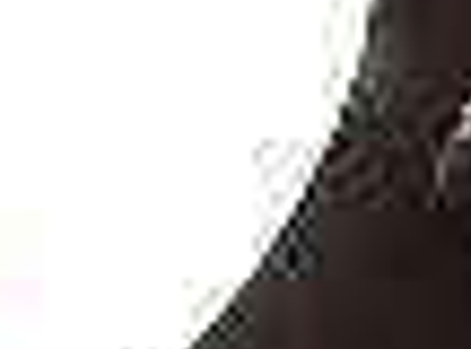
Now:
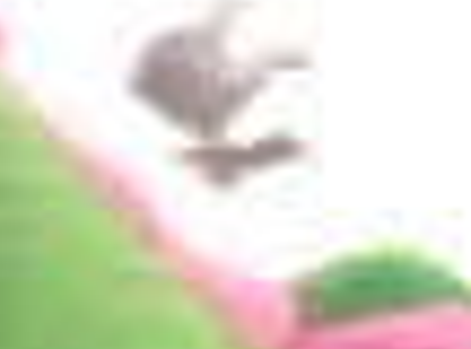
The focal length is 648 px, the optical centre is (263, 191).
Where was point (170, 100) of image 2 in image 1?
out of view
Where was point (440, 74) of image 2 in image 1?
out of view
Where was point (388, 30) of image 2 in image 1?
out of view
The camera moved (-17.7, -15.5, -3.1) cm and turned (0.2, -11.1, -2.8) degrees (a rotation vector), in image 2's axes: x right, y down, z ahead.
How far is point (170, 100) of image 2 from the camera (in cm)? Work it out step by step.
In image 1: out of view, so can't triangulate
Estimated depth ~ 34.1 cm
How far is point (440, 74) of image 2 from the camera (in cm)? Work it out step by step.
In image 1: out of view, so can't triangulate
Estimated depth ~ 46.6 cm
